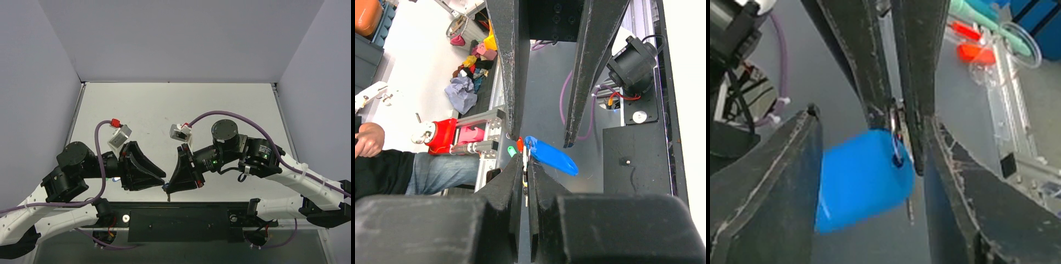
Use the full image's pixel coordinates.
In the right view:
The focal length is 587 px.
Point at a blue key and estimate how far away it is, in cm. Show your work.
Location: (856, 185)
Edges: (846, 142), (875, 216)
Span in pixels = √((875 - 846)² + (216 - 142)²) = 79 px
Real span ≈ 2.1 cm
Distance from the camera = focal length × real span / span in pixels = 587 × 2.1 / 79 = 15.6 cm
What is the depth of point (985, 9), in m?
1.127
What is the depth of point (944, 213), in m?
0.089
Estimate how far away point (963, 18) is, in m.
1.051
